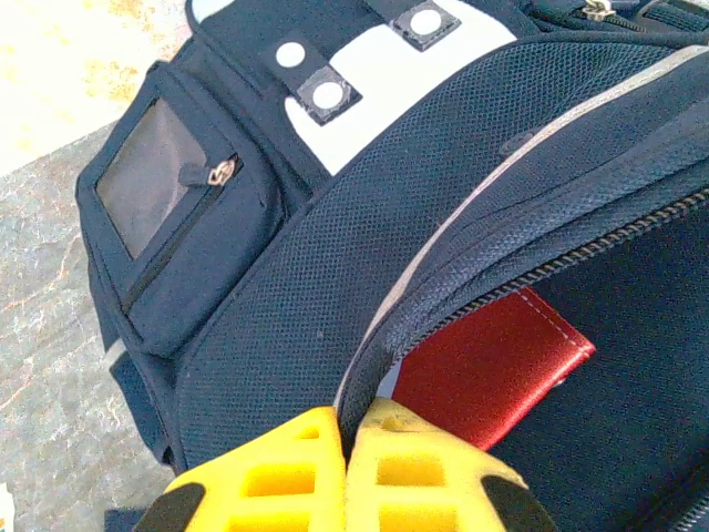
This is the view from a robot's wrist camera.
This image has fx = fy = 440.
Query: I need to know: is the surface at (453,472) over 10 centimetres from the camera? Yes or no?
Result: no
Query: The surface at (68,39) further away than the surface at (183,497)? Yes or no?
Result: yes
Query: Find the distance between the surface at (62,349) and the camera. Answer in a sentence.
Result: From where the picture was taken, the surface at (62,349) is about 36.1 centimetres away.
